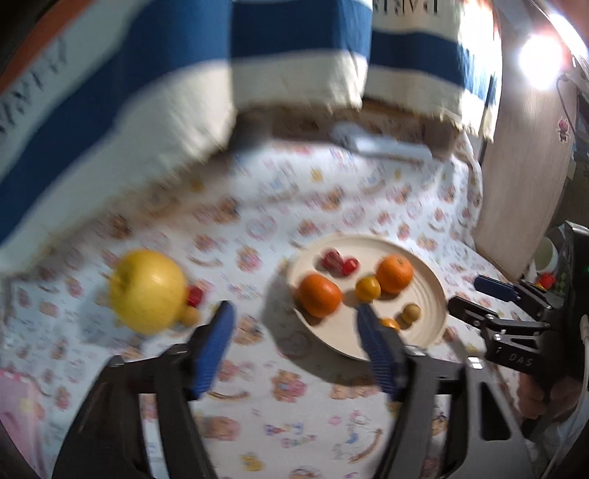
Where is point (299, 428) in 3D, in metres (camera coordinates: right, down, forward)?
(0.005, 0.149, 0.141)

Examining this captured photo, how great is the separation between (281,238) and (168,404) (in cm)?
25.2

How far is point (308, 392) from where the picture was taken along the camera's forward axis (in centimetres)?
16.9

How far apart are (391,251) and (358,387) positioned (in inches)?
7.88

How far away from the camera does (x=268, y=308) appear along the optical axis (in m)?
0.244

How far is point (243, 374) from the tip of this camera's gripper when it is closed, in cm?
10.6

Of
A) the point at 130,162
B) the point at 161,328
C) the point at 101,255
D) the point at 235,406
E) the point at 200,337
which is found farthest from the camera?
the point at 101,255

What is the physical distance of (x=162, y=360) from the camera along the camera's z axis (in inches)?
2.52

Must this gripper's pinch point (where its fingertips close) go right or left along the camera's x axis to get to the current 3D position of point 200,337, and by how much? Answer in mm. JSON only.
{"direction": "left", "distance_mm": 37}

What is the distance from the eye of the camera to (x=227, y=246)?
269 mm

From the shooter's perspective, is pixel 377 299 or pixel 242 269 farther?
pixel 242 269

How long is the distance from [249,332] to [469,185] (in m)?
0.503

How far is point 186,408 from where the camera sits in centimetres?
4.7

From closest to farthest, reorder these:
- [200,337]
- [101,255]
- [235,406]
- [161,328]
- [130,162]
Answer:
[200,337] → [130,162] → [235,406] → [161,328] → [101,255]

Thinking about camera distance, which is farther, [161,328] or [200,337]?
[161,328]

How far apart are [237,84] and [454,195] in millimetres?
413

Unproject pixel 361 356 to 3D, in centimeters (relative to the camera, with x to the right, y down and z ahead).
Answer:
(5.8, 9.5, 17.1)

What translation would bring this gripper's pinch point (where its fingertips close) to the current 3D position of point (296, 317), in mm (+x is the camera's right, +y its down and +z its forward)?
(3, 42, 105)

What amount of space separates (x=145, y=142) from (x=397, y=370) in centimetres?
15.4

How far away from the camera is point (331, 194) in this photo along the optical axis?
0.275m

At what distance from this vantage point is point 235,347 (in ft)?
0.660

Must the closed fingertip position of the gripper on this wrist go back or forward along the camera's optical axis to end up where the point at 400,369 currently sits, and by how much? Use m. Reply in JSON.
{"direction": "back", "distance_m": 0.066}

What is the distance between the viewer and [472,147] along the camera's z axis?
324 mm

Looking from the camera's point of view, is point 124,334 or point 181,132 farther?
point 124,334

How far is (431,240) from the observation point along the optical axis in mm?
367

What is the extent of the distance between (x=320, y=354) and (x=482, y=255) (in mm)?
440

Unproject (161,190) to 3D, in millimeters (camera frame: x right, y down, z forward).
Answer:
(-134, -57, 197)
